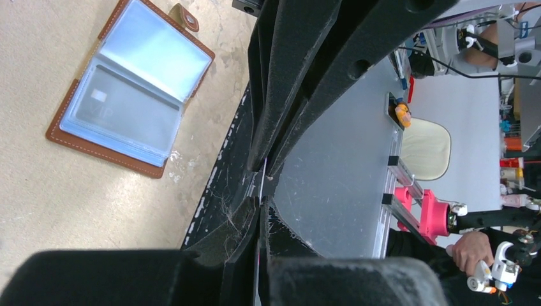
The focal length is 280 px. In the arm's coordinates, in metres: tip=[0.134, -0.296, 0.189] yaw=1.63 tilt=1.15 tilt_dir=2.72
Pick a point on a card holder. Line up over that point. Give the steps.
Card holder: pixel (60, 137)
Going straight down, the gripper lands at: (135, 194)
Gap right in the picture ≈ -0.064 m
Gap up in the picture ≈ 0.048 m
Picture right, in the arm's axes = (cos(yaw), sin(yaw)) = (cos(1.63), sin(1.63)) = (-0.059, 0.998)
Picture up, in the arm's axes = (-sin(yaw), cos(yaw)) = (-0.998, -0.059)
Move = gap right × picture right + gap up × picture up = -0.064 × (-0.059, 0.998) + 0.048 × (-0.998, -0.059) = (-0.044, -0.067) m
Goal = tip + move = (0.134, -0.296) + (-0.044, -0.067) = (0.090, -0.363) m
Length of the move = √((-0.044)² + (-0.067)²) = 0.080 m
Lined up to begin with (within 0.02 m)? 0.080 ≥ 0.02, so no
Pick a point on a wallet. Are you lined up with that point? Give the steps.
Wallet: pixel (183, 20)
Going straight down, the gripper lands at: (135, 194)
Gap right in the picture ≈ 0.023 m
Gap up in the picture ≈ 0.177 m
Picture right, in the arm's axes = (cos(yaw), sin(yaw)) = (cos(1.63), sin(1.63)) = (-0.059, 0.998)
Picture up, in the arm's axes = (-sin(yaw), cos(yaw)) = (-0.998, -0.059)
Move = gap right × picture right + gap up × picture up = 0.023 × (-0.059, 0.998) + 0.177 × (-0.998, -0.059) = (-0.178, 0.013) m
Goal = tip + move = (0.134, -0.296) + (-0.178, 0.013) = (-0.044, -0.283) m
Length of the move = √((-0.178)² + 0.013²) = 0.178 m
Lined up (within 0.02 m)? 0.178 ≥ 0.02, so no
